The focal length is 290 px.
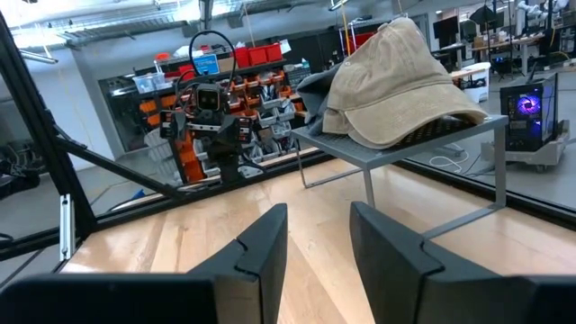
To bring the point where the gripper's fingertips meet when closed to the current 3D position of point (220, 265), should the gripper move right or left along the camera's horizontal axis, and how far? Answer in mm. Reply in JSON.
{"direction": "left", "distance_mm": 25}

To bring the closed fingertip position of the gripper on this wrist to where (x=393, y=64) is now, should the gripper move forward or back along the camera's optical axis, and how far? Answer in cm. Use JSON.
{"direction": "forward", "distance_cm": 27.1}

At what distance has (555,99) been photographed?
87.85 inches

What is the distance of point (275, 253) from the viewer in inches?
2.89

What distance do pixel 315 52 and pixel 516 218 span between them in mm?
5148

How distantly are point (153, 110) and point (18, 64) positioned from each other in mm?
2302

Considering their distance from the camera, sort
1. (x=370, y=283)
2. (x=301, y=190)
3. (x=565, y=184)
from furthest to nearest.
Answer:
(x=565, y=184), (x=301, y=190), (x=370, y=283)

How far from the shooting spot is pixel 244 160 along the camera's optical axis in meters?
0.831

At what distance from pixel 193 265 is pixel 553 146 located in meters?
2.655

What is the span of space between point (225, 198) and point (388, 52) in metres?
0.509

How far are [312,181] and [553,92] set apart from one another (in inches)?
99.77

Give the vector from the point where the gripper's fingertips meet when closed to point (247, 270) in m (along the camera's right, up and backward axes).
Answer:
(-0.019, -0.003, 0.051)

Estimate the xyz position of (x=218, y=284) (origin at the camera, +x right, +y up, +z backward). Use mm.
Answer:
(-9, -15, -35)

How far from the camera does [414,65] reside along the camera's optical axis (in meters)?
0.372

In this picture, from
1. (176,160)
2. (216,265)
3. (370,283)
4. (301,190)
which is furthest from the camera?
(176,160)

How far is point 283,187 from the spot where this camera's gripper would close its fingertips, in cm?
60.1

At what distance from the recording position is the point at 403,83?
371mm

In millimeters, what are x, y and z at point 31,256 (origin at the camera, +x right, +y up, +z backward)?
(-603, -216, -669)

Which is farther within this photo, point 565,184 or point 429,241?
point 565,184

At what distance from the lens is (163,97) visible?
2.735 meters

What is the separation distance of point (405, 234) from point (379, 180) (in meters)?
0.574

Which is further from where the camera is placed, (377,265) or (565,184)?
(565,184)

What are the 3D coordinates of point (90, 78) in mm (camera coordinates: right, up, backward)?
(-3219, 1381, -4643)

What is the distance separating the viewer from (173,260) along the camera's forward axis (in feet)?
1.631

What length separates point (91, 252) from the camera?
0.601 metres

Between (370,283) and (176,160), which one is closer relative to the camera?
(370,283)

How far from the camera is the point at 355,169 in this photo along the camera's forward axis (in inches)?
27.82
